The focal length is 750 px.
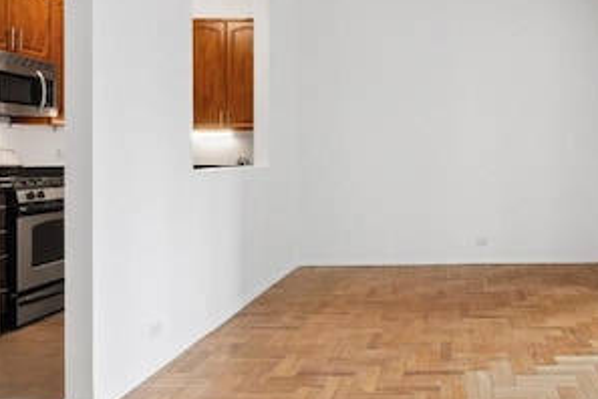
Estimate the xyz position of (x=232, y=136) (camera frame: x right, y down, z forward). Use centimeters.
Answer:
(-68, -69, 819)

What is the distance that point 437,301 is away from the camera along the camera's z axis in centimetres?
592

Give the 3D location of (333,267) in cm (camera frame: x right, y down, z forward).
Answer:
(38, 70, 794)

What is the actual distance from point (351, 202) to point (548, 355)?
159 inches

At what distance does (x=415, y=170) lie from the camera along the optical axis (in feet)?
25.9

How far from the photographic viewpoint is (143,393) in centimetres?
395

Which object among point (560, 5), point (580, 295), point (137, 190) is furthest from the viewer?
point (560, 5)

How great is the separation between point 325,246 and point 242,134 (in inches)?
58.7

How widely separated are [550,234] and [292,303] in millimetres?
3111

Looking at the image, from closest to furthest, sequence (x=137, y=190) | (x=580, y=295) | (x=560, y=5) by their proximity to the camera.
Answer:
(x=137, y=190), (x=580, y=295), (x=560, y=5)

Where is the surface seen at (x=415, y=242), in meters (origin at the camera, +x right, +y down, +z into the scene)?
(1.26, 0.46, 7.95)

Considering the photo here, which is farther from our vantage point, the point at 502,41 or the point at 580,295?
the point at 502,41

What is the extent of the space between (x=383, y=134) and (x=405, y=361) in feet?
13.2

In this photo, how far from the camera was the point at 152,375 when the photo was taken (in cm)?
425

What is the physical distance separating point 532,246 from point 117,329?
503 cm

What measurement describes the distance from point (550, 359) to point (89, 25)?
9.73 feet

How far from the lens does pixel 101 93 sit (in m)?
3.67

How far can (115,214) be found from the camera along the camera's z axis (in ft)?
12.6

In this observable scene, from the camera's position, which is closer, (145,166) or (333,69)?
(145,166)

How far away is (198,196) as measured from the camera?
5060 millimetres

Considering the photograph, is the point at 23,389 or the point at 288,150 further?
the point at 288,150

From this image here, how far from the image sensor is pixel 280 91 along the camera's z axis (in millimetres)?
7289

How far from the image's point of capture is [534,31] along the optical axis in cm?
751
